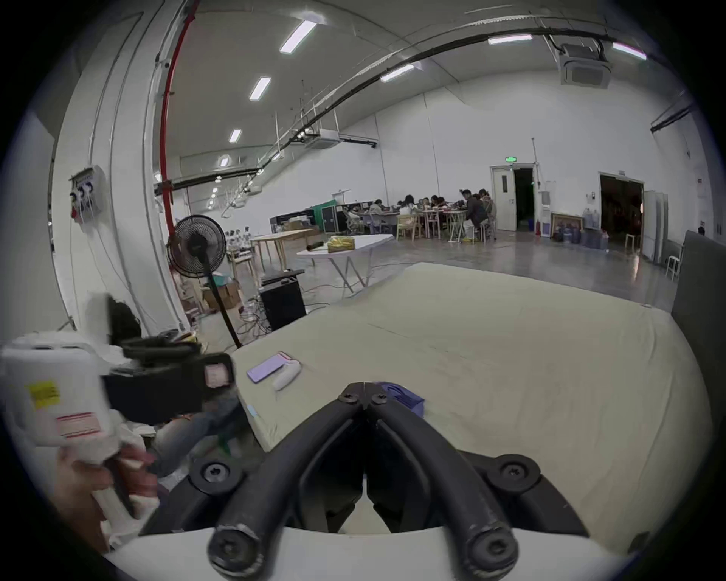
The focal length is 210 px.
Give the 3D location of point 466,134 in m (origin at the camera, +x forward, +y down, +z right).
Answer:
(5.077, -4.896, 3.258)

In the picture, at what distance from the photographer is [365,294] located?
3.987 feet

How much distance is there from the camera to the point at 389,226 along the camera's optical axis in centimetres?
649.5

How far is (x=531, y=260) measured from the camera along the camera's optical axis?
9.883 feet

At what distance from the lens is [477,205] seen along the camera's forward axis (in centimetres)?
407.8

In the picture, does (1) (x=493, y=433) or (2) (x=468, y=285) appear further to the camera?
(2) (x=468, y=285)

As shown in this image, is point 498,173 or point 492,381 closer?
point 492,381

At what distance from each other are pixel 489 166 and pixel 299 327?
6973mm

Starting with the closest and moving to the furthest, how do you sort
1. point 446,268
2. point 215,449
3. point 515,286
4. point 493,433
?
point 493,433 < point 215,449 < point 515,286 < point 446,268

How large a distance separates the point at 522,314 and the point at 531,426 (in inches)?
22.44

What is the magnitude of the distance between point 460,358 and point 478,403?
18.7 cm

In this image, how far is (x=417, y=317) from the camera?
2.963 ft

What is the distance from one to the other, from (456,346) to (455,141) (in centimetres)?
739.6

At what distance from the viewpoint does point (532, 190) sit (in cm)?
450.8

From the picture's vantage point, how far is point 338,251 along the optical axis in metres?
1.230

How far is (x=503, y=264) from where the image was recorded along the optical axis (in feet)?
9.791

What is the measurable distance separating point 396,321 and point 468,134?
7.241 m

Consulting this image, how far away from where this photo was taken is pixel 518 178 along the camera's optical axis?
15.217ft

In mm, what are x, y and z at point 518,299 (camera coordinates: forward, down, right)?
(888, 44, 775)

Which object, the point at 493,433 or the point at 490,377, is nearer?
the point at 493,433

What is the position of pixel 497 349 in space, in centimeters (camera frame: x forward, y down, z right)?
(61.4, 19.6, 45.0)

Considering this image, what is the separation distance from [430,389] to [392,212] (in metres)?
6.363

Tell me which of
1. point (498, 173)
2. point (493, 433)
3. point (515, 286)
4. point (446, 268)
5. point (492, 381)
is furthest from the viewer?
point (498, 173)
